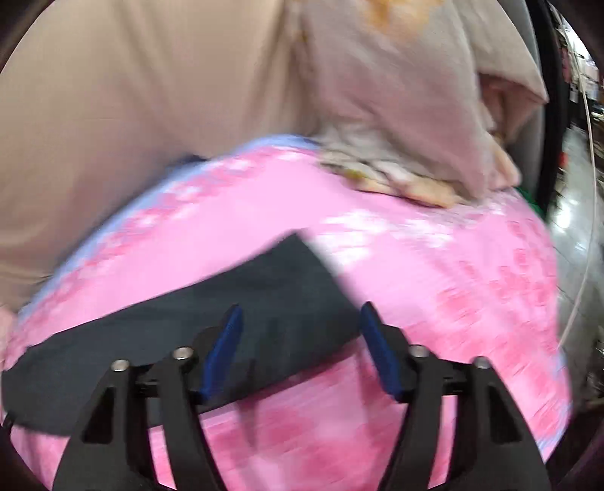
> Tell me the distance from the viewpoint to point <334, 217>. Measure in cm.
23 cm.
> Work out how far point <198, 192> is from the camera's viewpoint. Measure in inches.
14 in.
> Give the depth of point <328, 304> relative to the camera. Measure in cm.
17 cm.
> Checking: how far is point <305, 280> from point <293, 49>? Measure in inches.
16 in.
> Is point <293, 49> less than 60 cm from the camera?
Yes.
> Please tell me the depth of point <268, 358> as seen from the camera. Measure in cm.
15 cm.
